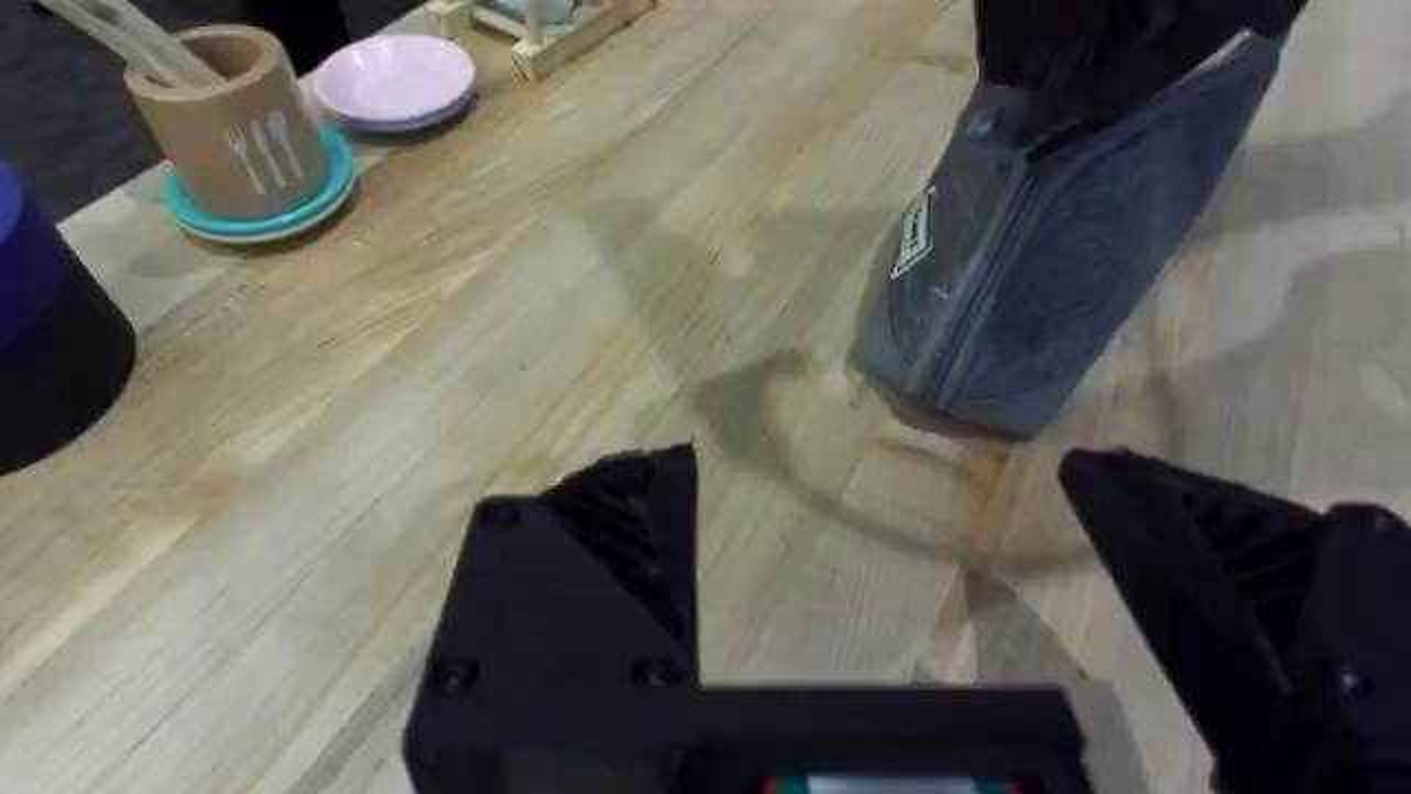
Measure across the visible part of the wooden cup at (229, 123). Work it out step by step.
Physical size ≈ 5.8 cm
Opposite edges: (167, 155), (299, 89)
Size in the image = √((299 - 167)² + (155 - 89)²) = 148 px
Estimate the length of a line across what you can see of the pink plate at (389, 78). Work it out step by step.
Physical size ≈ 7.9 cm
Opposite edges: (314, 79), (472, 79)
Size in the image = 472 - 314 = 158 px
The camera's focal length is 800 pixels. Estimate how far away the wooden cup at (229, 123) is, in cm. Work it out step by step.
Distance from the camera = focal length · physical size / size in the image = 800 · 5.8 / 148 = 31.4 cm
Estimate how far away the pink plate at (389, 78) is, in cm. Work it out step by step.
Distance from the camera = focal length · physical size / size in the image = 800 · 7.9 / 158 = 40.0 cm
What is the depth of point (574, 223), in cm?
36.7
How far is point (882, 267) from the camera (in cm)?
35.5
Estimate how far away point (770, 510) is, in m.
0.280
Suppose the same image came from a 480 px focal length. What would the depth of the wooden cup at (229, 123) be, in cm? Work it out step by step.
Distance from the camera = focal length · physical size / size in the image = 480 · 5.8 / 148 = 18.8 cm
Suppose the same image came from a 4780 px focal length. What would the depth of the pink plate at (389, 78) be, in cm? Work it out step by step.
Distance from the camera = focal length · physical size / size in the image = 4780 · 7.9 / 158 = 239.0 cm
